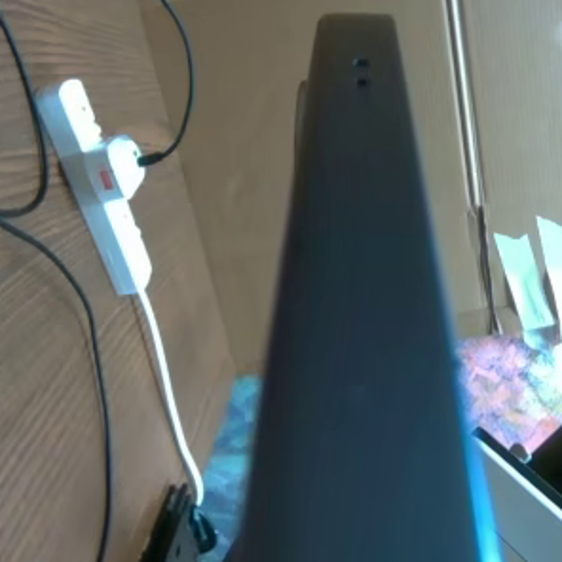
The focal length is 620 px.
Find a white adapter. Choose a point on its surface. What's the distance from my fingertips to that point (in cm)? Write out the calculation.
Where the fingertips would meet: at (300, 521), depth ≈ 9.5 cm
White adapter: at (105, 175), depth ≈ 54.0 cm
Forward = object depth - fingertip depth = 54.0 - 9.5 = 44.5 cm
Right of the fingertips ≈ -17.6 cm
Down from the fingertips ≈ -14.5 cm
Straight-line distance = √(forward² + right² + down²) = √(44.5² + (-17.6)² + (-14.5)²) = 50.0 cm
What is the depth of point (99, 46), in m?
0.70
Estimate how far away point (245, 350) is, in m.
1.05
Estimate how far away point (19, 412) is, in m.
0.42
